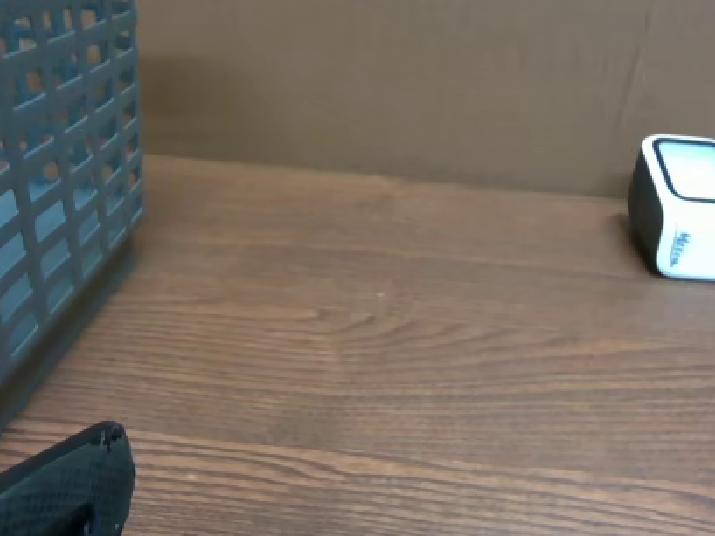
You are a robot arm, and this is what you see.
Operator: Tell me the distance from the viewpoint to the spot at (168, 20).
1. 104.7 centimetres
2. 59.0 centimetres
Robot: 2. 59.0 centimetres
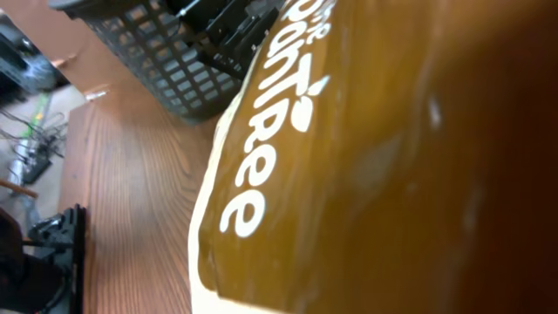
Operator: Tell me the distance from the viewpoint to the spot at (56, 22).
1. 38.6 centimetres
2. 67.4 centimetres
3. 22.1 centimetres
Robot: 2. 67.4 centimetres
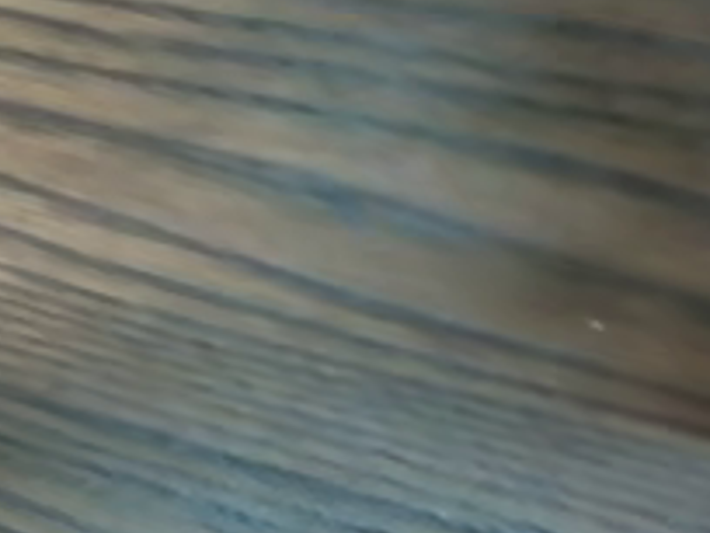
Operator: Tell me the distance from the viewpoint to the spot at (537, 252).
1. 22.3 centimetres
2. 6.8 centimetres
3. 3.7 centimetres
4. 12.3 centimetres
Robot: 4. 12.3 centimetres
